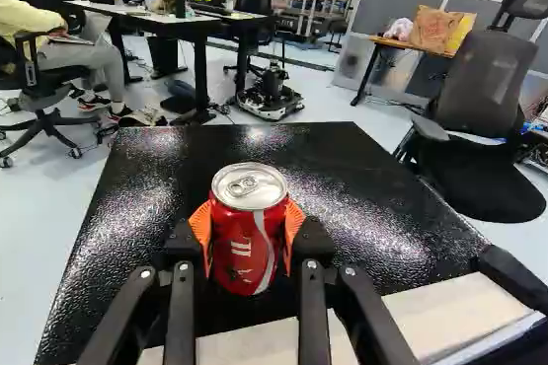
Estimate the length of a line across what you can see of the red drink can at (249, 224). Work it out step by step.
Physical size ~ 11.0 cm
Opposite edges: (249, 163), (249, 294)
Size in the image = 294 - 163 = 131 px
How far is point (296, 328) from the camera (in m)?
0.188
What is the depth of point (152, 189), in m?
0.295
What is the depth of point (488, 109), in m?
1.089
